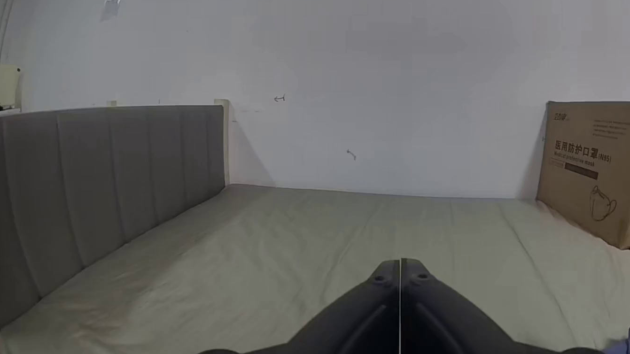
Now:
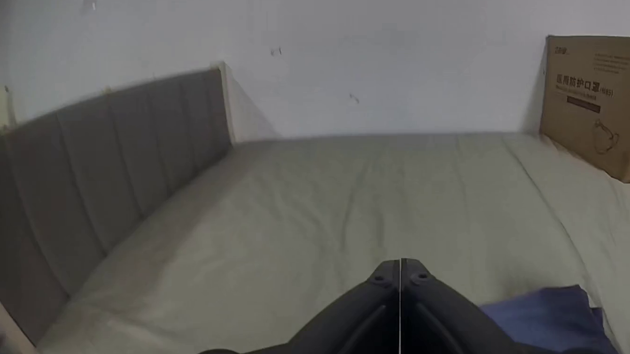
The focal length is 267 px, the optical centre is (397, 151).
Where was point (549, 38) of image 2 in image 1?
[550, 104]
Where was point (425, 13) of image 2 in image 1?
[429, 76]
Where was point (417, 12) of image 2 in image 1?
[421, 74]
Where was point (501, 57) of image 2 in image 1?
[500, 122]
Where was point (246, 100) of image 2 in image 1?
[246, 142]
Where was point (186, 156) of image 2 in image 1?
[177, 188]
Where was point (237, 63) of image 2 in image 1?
[241, 104]
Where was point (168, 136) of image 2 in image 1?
[163, 164]
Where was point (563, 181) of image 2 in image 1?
[557, 249]
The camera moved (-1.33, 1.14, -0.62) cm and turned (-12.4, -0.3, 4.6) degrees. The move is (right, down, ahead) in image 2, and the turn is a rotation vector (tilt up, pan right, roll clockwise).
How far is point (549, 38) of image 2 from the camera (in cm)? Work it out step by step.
Match in image 1: (550, 104)
Lens distortion: too large to triangulate
Depth ≈ 110.0 cm
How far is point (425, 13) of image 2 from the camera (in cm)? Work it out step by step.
Match in image 1: (429, 76)
Lens distortion: too large to triangulate
Depth ≈ 103.3 cm
